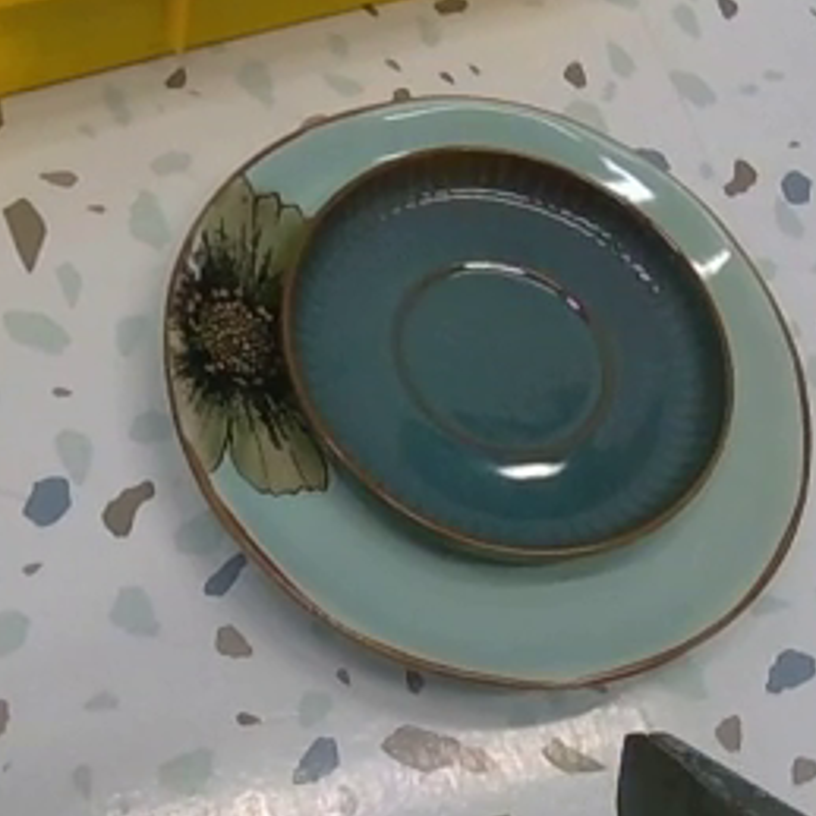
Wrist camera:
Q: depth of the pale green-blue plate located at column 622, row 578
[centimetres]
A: 34.8 cm
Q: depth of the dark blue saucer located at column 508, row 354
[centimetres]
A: 37.4 cm
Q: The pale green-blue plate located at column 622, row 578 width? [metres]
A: 0.195 m
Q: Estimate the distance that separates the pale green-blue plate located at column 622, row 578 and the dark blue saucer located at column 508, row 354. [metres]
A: 0.078 m
